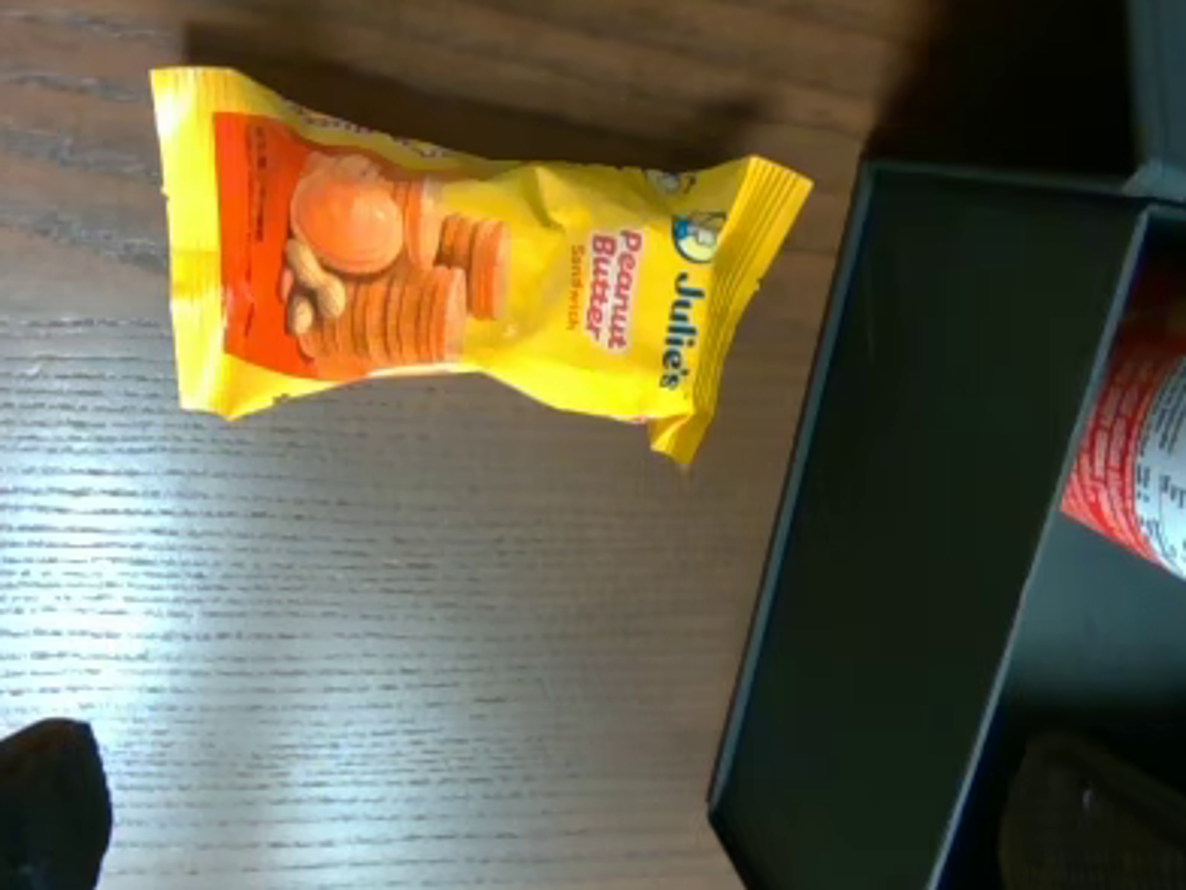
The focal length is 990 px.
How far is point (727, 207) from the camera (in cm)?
19.8
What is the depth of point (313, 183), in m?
0.18
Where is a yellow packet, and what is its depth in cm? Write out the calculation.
Location: (382, 258)
Endpoints: (172, 234), (733, 327)
Size in the image = √((733 − 172)² + (327 − 234)²) = 569 px
Physical size ≈ 11.1 cm
Depth = focal length × physical size / size in the image = 990 × 11.1 / 569 = 19.3 cm
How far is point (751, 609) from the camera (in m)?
0.26
